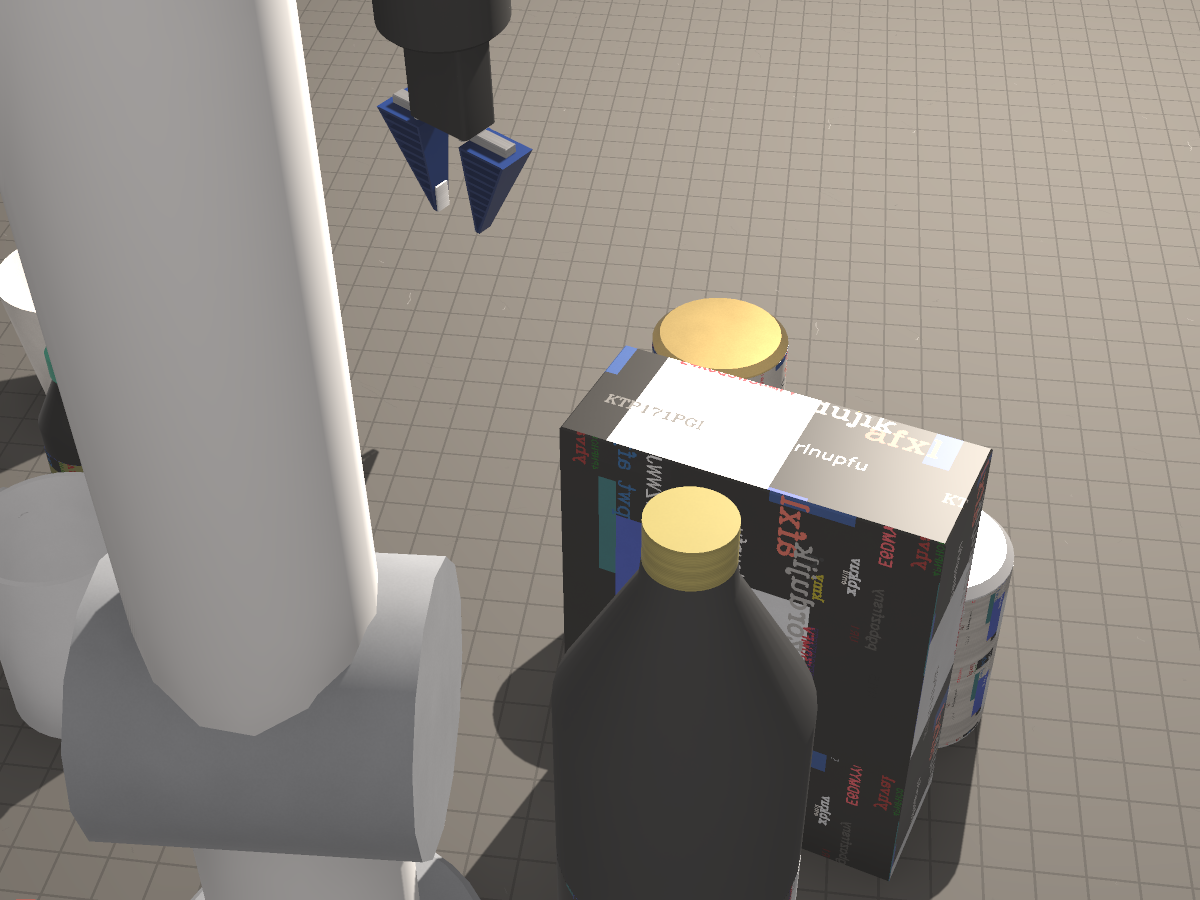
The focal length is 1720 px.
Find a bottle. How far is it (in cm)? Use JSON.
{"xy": [682, 726], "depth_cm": 53.2}
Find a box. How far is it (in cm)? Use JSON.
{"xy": [812, 553], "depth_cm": 69.1}
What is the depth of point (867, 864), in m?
0.791
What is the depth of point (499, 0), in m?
0.885
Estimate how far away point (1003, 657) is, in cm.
90.0
